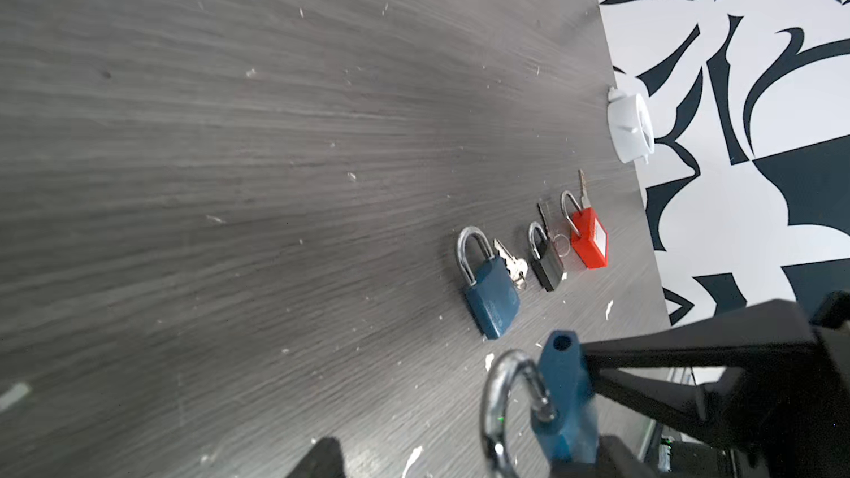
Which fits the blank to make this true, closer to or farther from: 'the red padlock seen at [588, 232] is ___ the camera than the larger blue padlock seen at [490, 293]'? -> Farther from.
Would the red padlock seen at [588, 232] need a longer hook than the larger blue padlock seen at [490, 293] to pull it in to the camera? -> Yes.
